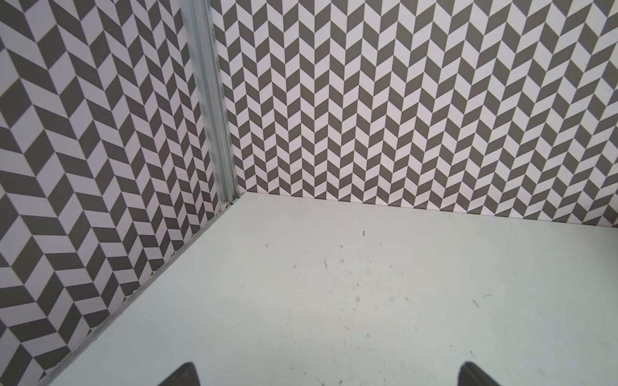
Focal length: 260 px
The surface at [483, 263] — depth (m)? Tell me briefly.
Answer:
The surface at [483, 263] sits 0.329 m from the camera.
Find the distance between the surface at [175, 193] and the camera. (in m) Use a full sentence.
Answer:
By my estimate, the surface at [175, 193] is 0.408 m from the camera.
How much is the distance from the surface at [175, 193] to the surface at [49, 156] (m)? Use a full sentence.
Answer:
Going straight from the surface at [175, 193] to the surface at [49, 156] covers 0.161 m.
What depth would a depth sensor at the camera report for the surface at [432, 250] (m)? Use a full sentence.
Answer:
The distance between the lens and the surface at [432, 250] is 0.352 m.
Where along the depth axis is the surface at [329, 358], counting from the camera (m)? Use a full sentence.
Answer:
The camera is separated from the surface at [329, 358] by 0.215 m.
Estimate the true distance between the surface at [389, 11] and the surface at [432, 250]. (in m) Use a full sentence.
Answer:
The surface at [389, 11] and the surface at [432, 250] are 0.319 m apart.
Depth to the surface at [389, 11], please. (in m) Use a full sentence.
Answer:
Measured from the camera, the surface at [389, 11] is 0.389 m away.
